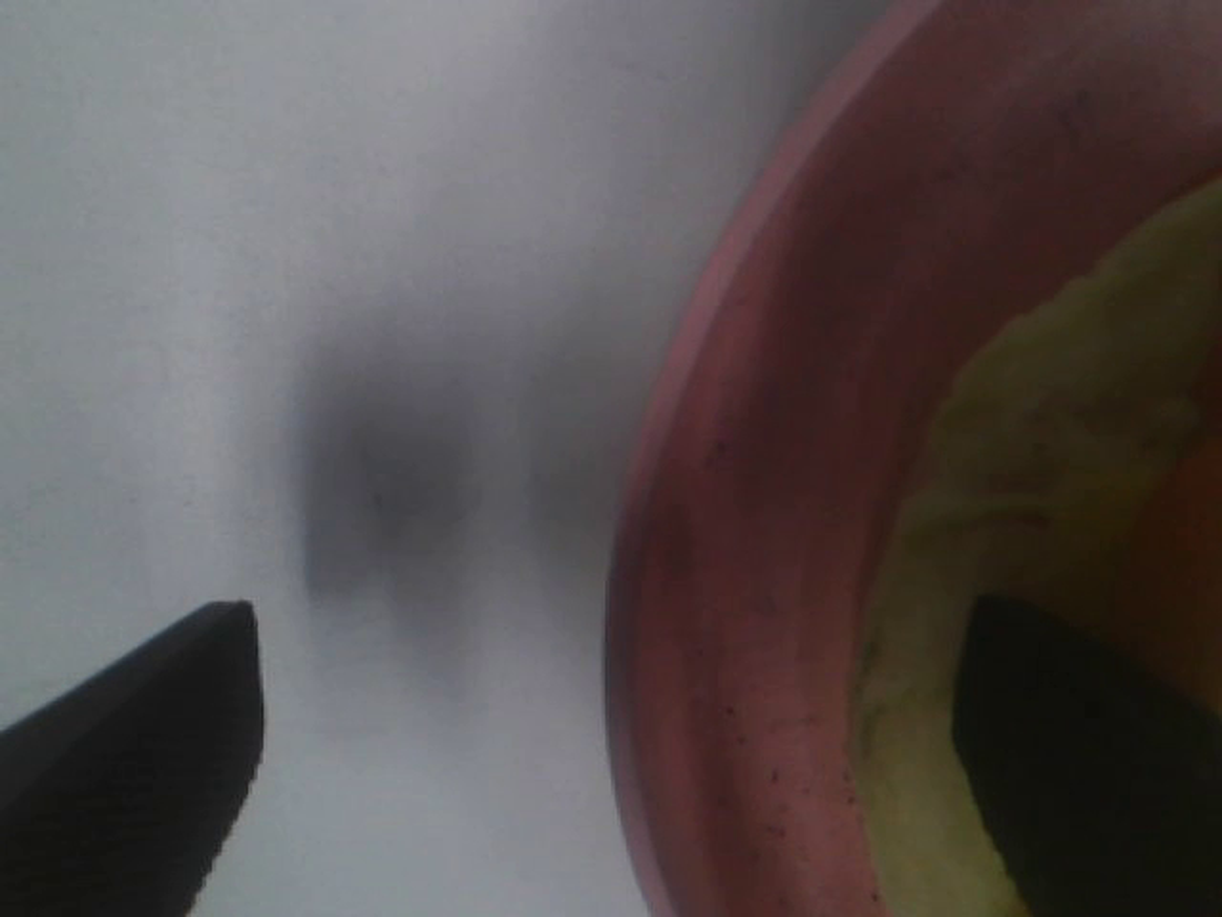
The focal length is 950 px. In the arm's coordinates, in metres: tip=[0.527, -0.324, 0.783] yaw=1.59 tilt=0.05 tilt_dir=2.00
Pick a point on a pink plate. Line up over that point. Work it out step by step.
Pink plate: at (766, 572)
Going straight down, the gripper lands at: (599, 566)
Gap right in the picture ~ 0.021 m
Gap up in the picture ~ 0.009 m
Picture right, in the arm's axes = (cos(yaw), sin(yaw)) = (cos(1.59), sin(1.59)) = (-0.019, 1.000)
Picture up, in the arm's axes = (-sin(yaw), cos(yaw)) = (-1.000, -0.019)
Move = gap right * picture right + gap up * picture up = 0.021 * (-0.019, 1.000) + 0.009 * (-1.000, -0.019) = (-0.009, 0.021) m
Target = tip + move = (0.527, -0.324) + (-0.009, 0.021) = (0.518, -0.303) m
Length of the move = sqrt((-0.009)**2 + 0.021**2) = 0.023 m
Lined up already (within 0.02 m)? 0.023 >= 0.02, so no
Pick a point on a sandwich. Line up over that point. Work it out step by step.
Sandwich: at (1032, 440)
Going straight down, the gripper lands at: (599, 566)
Gap right in the picture ~ 0.052 m
Gap up in the picture ~ 0.029 m
Picture right, in the arm's axes = (cos(yaw), sin(yaw)) = (cos(1.59), sin(1.59)) = (-0.019, 1.000)
Picture up, in the arm's axes = (-sin(yaw), cos(yaw)) = (-1.000, -0.019)
Move = gap right * picture right + gap up * picture up = 0.052 * (-0.019, 1.000) + 0.029 * (-1.000, -0.019) = (-0.030, 0.051) m
Target = tip + move = (0.527, -0.324) + (-0.030, 0.051) = (0.497, -0.273) m
Length of the move = sqrt((-0.030)**2 + 0.051**2) = 0.059 m
Lined up already (within 0.02 m)? 0.059 >= 0.02, so no
